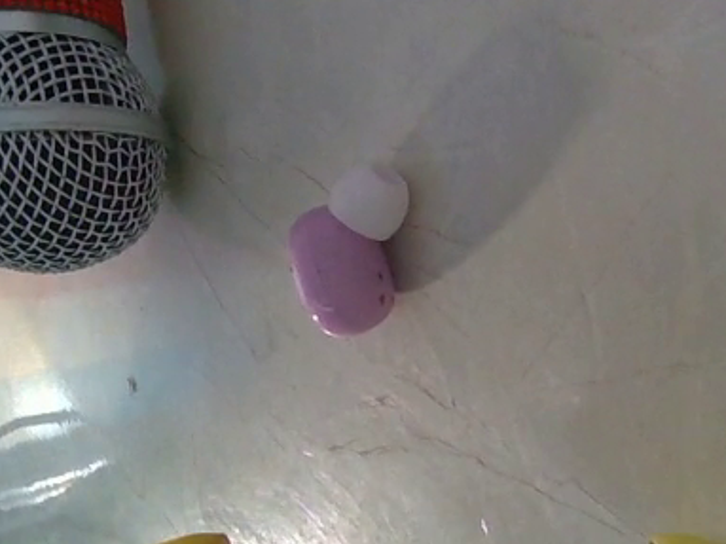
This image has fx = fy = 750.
Report the depth difference of the spot at pixel (78, 169) with respect to the purple earbud located at (342, 272). (in cm) Reply in plain English.
Answer:
The spot at pixel (78, 169) is farther by 2.9 centimeters.
Report the depth difference of the spot at pixel (0, 533) with respect to the red microphone located at (19, 63). (in cm) Reply in plain English.
Answer:
The spot at pixel (0, 533) is farther by 18.0 centimeters.
Report the depth difference of the spot at pixel (101, 91) with respect to the spot at pixel (683, 6). (in cm) Reply in plain English.
Answer:
The spot at pixel (101, 91) is farther by 6.4 centimeters.
Report the depth difference of the spot at pixel (277, 76) with respect to the spot at pixel (465, 431). (in cm) Reply in plain English.
Answer:
The spot at pixel (277, 76) is farther by 2.6 centimeters.
Distance from camera to the spot at pixel (436, 84): does it exceed 23 centimeters?
Answer:
No
How far off is the purple earbud located at (342, 272) from the spot at pixel (78, 169) in cm? Reply in plain English.
Answer:
6.0 centimeters
Find the real distance, not the image one, between the spot at pixel (465, 431) and the red microphone located at (19, 63). (in cm) Reply in plain English.
Answer:
Roughly 10.3 centimeters in a straight line.
